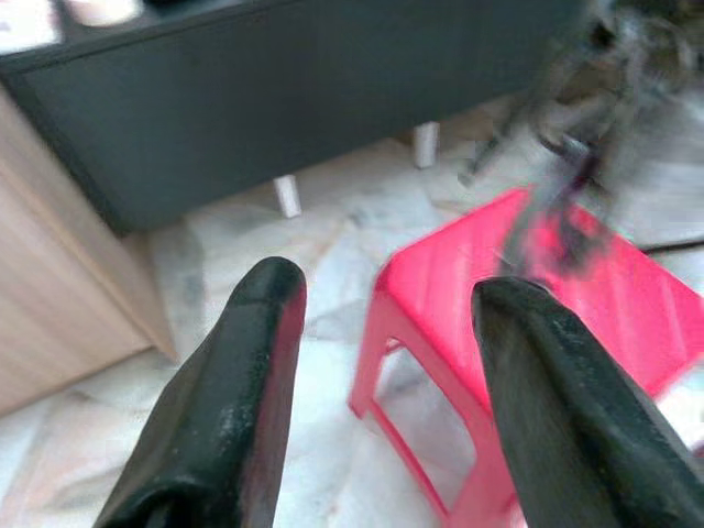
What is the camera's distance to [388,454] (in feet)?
2.53

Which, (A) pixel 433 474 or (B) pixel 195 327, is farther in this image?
(B) pixel 195 327

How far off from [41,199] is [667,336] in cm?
72.6

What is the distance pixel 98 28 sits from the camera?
2.018 feet

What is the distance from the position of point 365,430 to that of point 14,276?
59.2 centimetres

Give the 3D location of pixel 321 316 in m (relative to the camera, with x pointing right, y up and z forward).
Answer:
(-0.071, -0.108, 0.943)

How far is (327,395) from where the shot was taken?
2.762 ft

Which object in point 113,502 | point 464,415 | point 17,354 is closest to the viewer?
point 113,502

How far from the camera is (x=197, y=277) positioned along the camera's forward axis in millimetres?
1018

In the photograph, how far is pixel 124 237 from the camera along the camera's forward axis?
0.83 metres

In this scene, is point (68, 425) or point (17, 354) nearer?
point (17, 354)

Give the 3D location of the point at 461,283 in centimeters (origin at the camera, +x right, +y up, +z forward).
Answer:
(11.0, -1.9, 46.4)

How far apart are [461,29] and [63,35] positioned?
0.67 meters

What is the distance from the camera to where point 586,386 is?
0.204ft

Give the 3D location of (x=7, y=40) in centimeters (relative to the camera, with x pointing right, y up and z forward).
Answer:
(-44.1, 28.6, 56.0)

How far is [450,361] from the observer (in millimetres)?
417

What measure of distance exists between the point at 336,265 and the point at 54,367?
1.866ft

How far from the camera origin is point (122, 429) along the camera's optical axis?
0.82 metres

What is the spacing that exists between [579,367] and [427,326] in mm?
378

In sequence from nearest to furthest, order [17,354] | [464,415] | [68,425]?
1. [464,415]
2. [17,354]
3. [68,425]

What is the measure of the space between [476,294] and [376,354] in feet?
1.65

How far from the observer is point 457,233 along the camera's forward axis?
0.50 m

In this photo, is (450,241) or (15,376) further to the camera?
(15,376)
